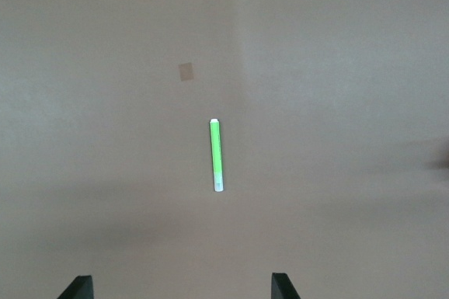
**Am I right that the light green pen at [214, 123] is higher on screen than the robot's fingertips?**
yes

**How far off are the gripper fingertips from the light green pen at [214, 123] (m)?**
0.403 m

